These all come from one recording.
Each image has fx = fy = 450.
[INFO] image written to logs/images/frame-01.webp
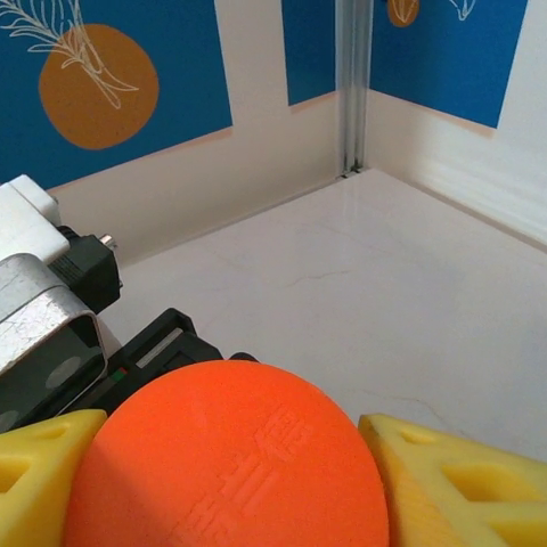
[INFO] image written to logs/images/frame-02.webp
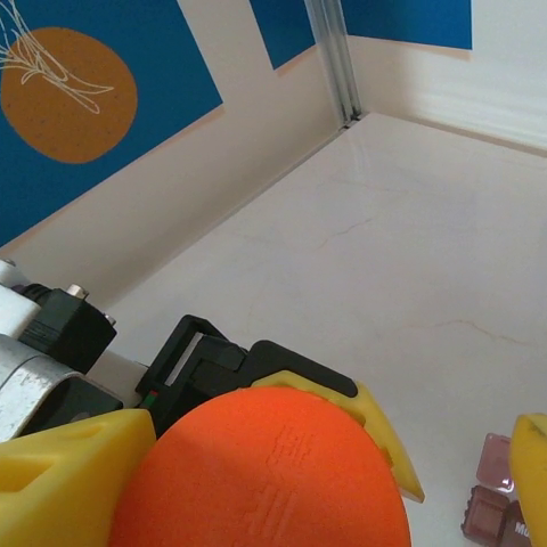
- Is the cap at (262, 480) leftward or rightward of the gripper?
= left
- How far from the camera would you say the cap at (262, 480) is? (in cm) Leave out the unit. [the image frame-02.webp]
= 7.2
